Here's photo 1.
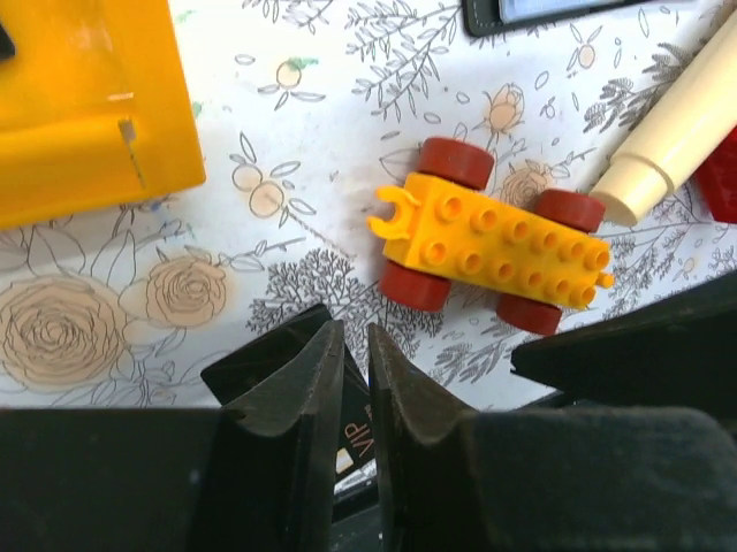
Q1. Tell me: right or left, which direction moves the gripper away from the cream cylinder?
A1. left

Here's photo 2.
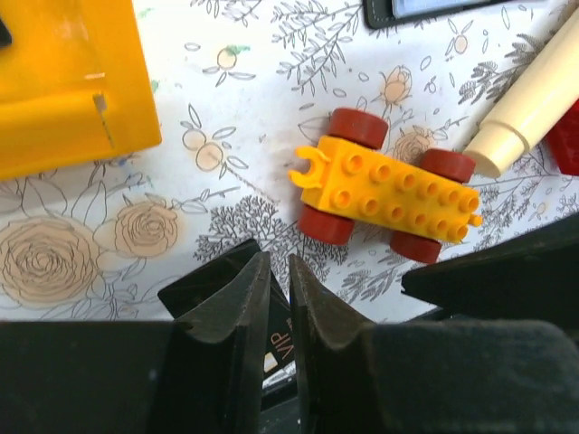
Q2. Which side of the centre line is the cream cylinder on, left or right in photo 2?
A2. right

